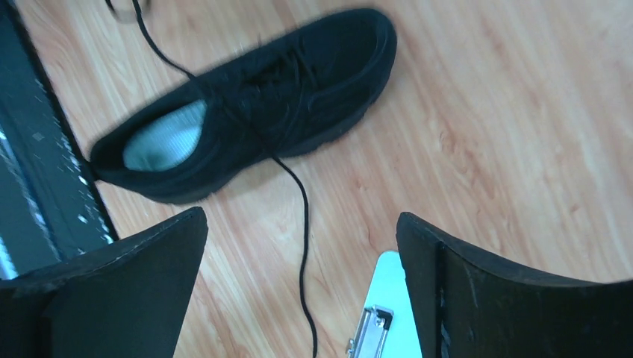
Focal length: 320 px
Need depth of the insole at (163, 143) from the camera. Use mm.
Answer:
283 mm.
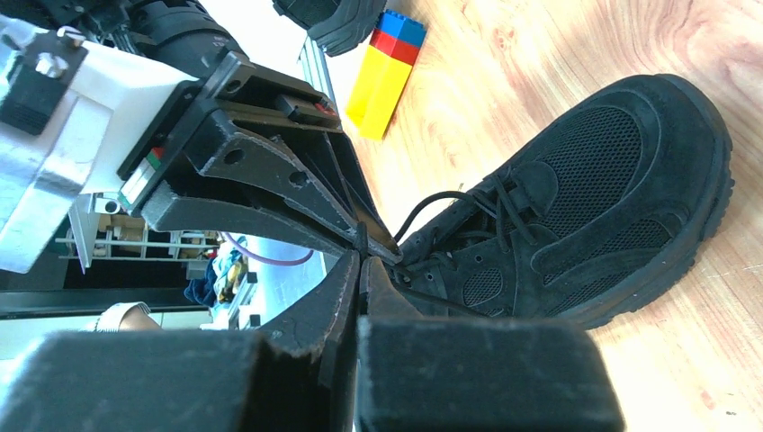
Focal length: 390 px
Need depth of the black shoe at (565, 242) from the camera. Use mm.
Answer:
192 mm.
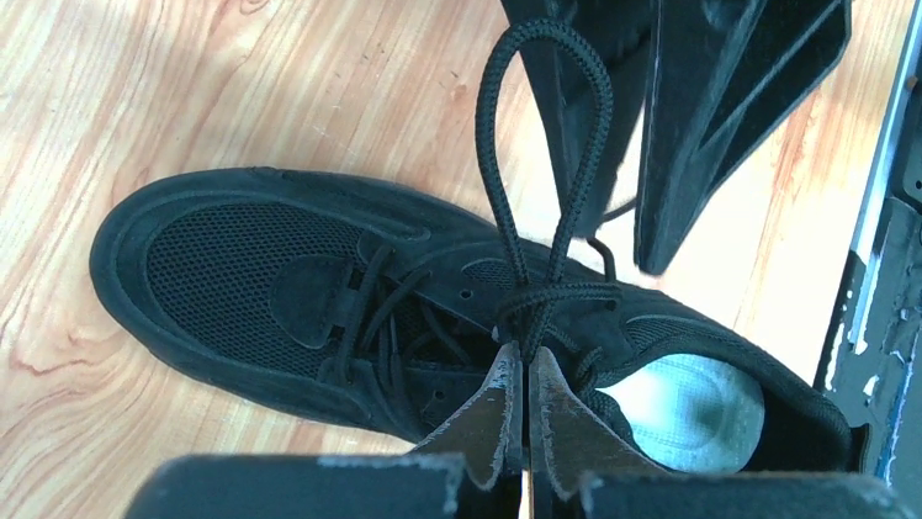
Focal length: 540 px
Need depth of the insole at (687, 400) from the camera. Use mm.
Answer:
240 mm.
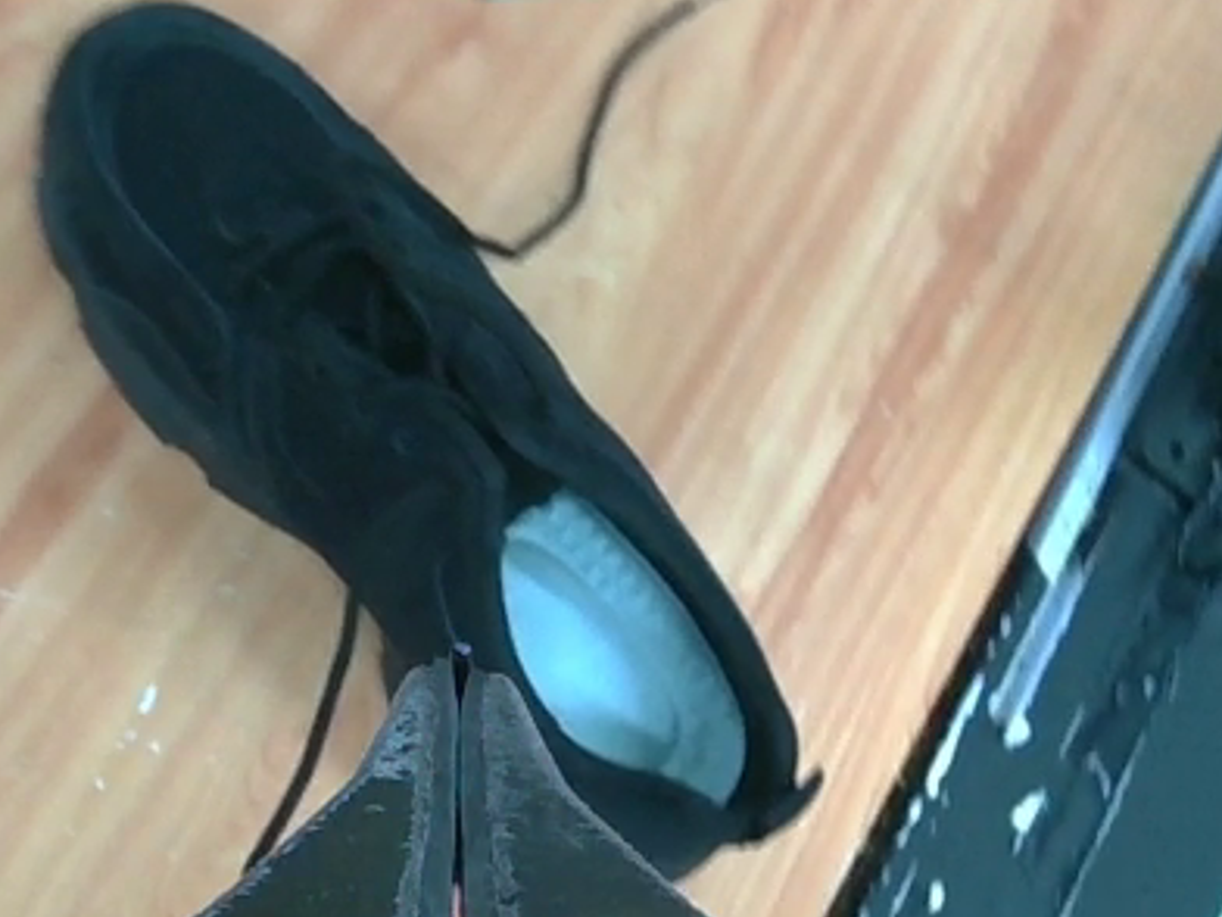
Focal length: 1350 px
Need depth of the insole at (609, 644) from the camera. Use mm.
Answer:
338 mm.
